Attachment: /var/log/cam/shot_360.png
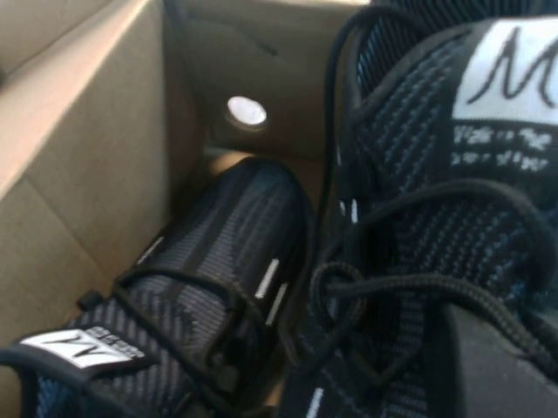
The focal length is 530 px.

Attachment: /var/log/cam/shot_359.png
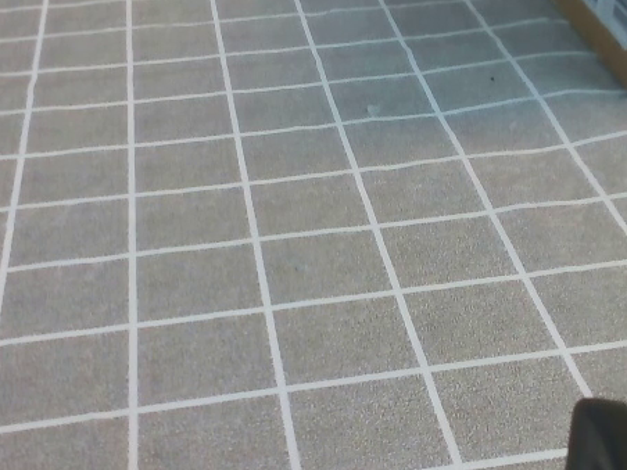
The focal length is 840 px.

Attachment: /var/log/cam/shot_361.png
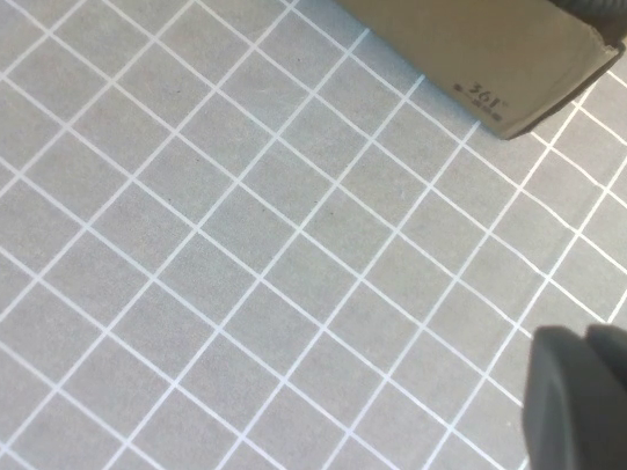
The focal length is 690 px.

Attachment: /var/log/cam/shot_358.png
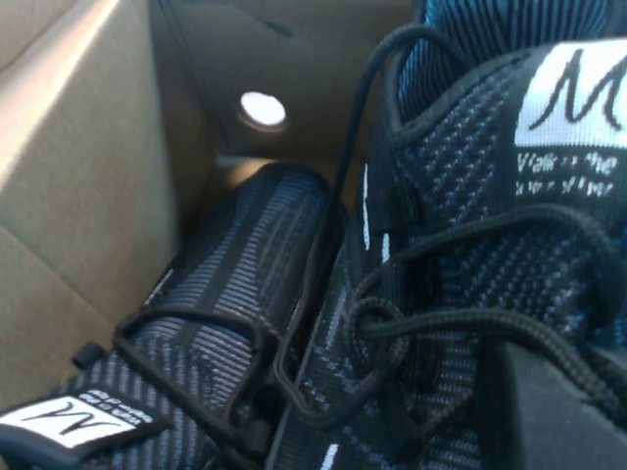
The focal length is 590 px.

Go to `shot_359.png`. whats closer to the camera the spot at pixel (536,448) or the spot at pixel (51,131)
spot at pixel (536,448)

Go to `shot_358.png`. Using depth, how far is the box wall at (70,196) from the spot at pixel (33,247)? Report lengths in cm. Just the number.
2.3

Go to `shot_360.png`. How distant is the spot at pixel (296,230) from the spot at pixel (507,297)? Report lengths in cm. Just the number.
17.8

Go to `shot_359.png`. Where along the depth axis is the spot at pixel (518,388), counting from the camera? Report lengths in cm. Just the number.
27.5

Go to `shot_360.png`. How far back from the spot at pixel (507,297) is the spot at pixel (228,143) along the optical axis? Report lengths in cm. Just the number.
23.4

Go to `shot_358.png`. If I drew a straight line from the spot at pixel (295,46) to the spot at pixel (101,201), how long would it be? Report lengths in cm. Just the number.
10.4

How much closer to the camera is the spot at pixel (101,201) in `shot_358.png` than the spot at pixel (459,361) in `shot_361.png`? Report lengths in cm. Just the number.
20.2

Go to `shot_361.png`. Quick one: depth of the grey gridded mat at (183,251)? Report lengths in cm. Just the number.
41.1

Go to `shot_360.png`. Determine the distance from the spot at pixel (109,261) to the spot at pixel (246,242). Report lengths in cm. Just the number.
6.8

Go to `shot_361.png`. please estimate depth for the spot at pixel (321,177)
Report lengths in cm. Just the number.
44.1

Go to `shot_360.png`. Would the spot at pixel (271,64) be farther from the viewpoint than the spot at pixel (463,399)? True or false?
True

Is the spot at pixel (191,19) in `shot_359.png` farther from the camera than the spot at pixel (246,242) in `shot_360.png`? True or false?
True

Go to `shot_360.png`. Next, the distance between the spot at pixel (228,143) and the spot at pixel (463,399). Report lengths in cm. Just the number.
28.1

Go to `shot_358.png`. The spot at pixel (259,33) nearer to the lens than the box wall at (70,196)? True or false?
False

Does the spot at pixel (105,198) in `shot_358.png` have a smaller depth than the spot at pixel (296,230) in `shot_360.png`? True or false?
True

